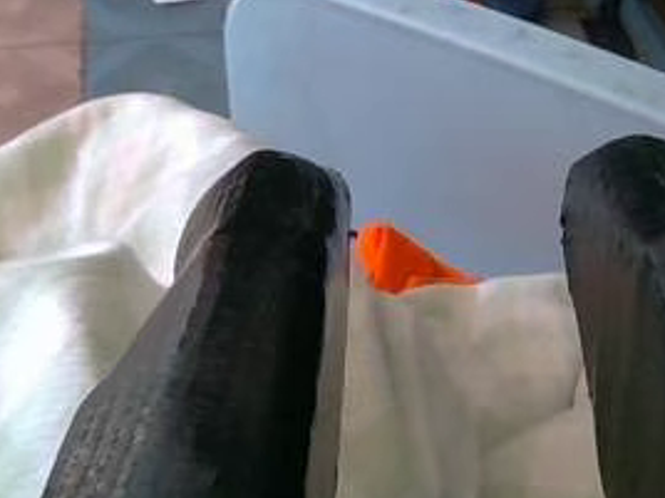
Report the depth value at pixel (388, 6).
37.0cm
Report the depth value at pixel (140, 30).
127.1cm
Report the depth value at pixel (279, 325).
7.0cm
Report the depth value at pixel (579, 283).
10.3cm
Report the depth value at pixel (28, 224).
24.9cm
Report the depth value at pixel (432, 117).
37.8cm
